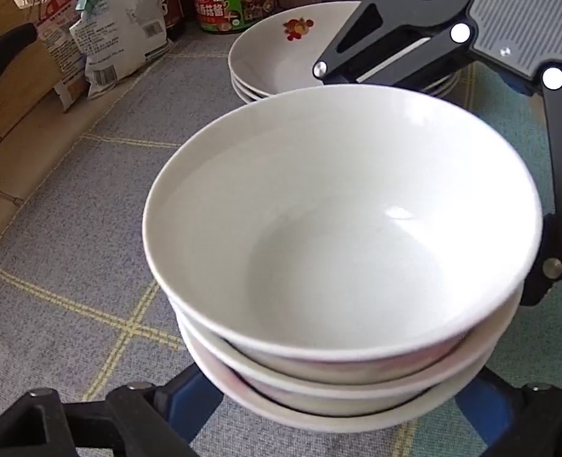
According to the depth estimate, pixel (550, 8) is twelve centimetres from the camera.
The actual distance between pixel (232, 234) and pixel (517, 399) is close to nine centimetres.
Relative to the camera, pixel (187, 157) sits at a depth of thirteen centimetres.
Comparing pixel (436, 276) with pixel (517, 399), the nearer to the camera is pixel (517, 399).
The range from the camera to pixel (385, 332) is twelve centimetres.
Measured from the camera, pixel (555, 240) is twelve centimetres away.
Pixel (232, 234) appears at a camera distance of fourteen centimetres.
